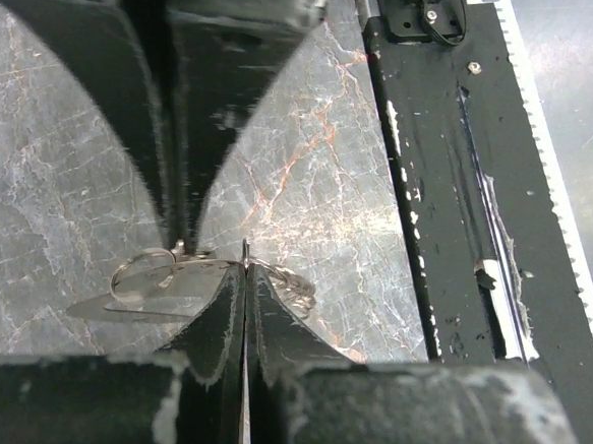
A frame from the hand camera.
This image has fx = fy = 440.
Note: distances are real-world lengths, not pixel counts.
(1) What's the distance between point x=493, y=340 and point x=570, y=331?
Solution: 5.6 centimetres
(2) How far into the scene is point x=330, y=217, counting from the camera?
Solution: 32.3 centimetres
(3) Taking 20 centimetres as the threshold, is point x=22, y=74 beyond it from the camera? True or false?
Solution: true
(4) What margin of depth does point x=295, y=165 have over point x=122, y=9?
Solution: 26.6 centimetres
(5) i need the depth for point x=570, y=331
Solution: 33.0 centimetres
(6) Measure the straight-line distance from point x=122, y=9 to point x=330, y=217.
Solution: 26.7 centimetres
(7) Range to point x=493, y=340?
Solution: 32.2 centimetres
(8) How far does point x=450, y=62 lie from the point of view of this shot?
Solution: 36.9 centimetres
